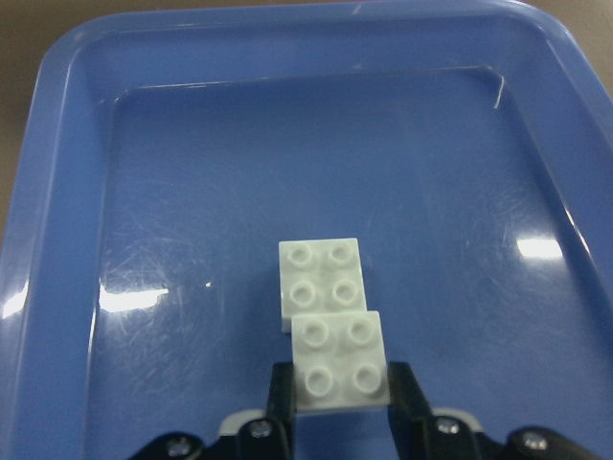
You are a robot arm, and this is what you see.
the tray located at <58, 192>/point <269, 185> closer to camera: the tray located at <58, 192>
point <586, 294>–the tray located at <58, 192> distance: 23 cm
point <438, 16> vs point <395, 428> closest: point <395, 428>
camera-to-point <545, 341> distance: 18 cm
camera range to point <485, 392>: 17 cm
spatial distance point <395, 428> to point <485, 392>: 5 cm
